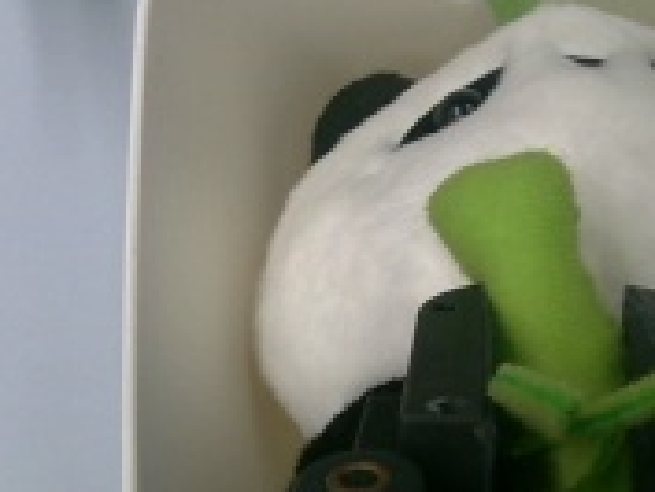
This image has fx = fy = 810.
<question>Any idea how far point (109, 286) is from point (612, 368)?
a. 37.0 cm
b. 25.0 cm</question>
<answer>b</answer>
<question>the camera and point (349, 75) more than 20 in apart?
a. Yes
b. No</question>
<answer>b</answer>
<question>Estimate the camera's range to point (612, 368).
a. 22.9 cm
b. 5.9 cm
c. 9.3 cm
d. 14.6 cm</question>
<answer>c</answer>
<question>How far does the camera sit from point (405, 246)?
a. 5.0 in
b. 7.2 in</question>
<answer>a</answer>
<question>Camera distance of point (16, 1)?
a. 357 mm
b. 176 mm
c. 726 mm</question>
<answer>a</answer>
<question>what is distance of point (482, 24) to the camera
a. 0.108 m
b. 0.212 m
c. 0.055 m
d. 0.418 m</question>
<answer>b</answer>
